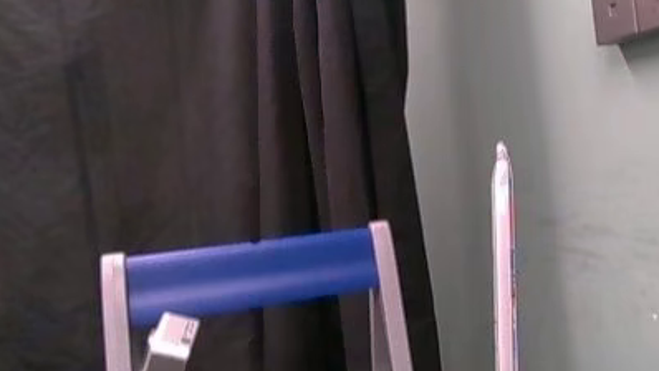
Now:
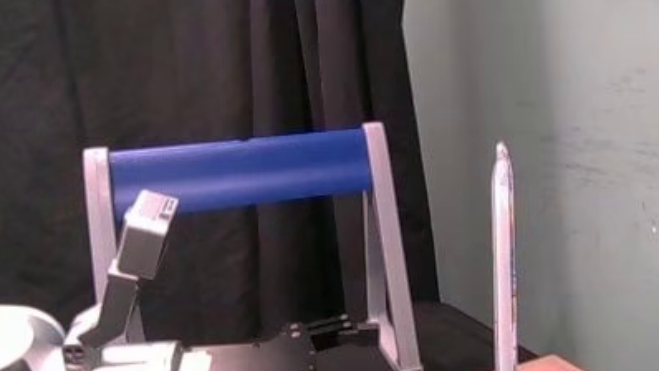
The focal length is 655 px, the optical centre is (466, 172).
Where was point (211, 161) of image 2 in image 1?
[223, 264]
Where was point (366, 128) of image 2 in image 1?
[372, 227]
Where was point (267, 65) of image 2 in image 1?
[274, 154]
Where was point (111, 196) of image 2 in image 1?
[127, 301]
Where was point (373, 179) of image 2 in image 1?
[379, 276]
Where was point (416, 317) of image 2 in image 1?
out of view
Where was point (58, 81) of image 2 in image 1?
[70, 171]
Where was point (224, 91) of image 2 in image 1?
[231, 178]
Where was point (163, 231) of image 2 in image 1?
[185, 355]
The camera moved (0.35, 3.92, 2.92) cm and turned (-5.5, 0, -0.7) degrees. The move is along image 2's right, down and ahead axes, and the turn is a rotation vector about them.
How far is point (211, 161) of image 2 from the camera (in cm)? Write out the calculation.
Match in image 1: (223, 264)
Lens distortion: small
Without the rotation = (223, 264) rotated by (5.5, 0, 0.7) degrees = (224, 198)
Shift in y = 198 - 161 = 37 px
Pixels from centre = 198 - 172 = 26 px
Depth = (focal length * move down - pixels from centre * move ahead) / shift = (655 * 3.92 - 26 * 2.92) / 37 = (2567.6 - 75.92) / 37 = 2491.68 / 37 = 67.3 cm
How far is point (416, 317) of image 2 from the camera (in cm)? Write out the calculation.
Match in image 1: out of view, so can't triangulate
Estimated depth ~ 90.5 cm
